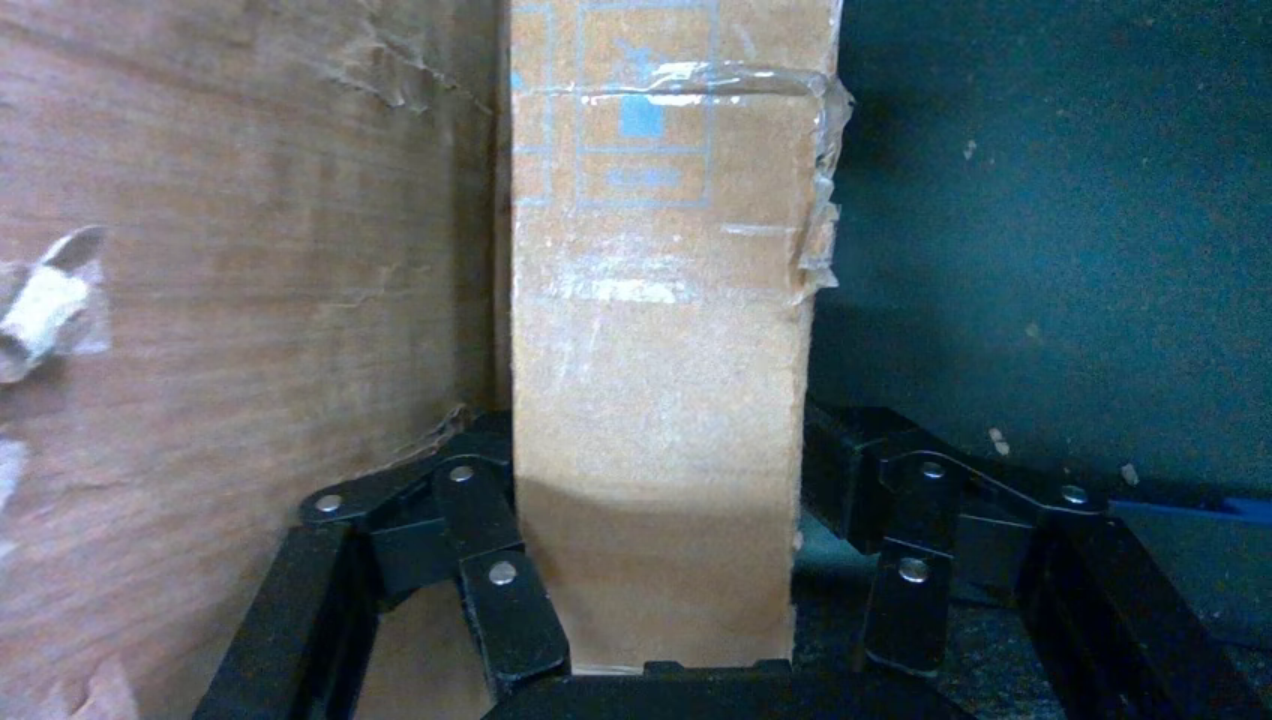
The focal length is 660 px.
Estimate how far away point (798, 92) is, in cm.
10.8
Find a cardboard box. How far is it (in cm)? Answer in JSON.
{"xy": [660, 374], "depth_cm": 11.8}
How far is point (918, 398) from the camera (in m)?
0.211
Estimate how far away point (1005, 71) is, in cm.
18.6
